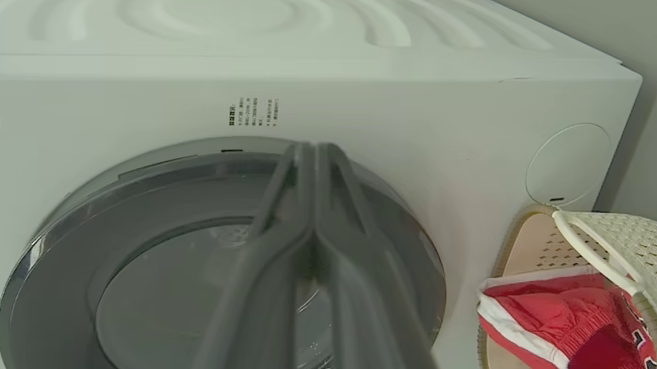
How far back from the lens is the point at 475,274? Report lengths in mm.

Somewhere near 561mm.

quick q: the point at 482,245 under 800mm from the cam? Yes or no?

yes

Work out how far the point at 476,301 is from the camera's viewpoint. Report lengths in mm.

Around 571mm.

the depth at the point at 635,108? Report lengths in mm.

Its depth is about 555mm.

What's the as-the-crow-flies distance from the point at 476,301 to the point at 475,274? Report lengths in mm.

Roughly 33mm in a straight line.

